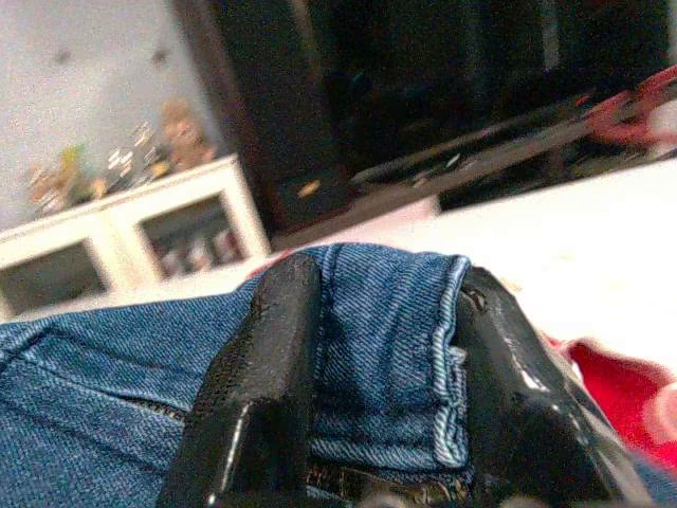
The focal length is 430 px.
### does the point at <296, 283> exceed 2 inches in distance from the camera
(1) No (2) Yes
2

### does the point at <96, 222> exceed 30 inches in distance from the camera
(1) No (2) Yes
2

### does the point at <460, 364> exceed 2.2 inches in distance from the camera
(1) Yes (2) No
1

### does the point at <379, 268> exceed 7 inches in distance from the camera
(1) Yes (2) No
2

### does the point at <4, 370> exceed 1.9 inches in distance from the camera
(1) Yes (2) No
1

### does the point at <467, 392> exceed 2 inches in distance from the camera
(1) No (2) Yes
2

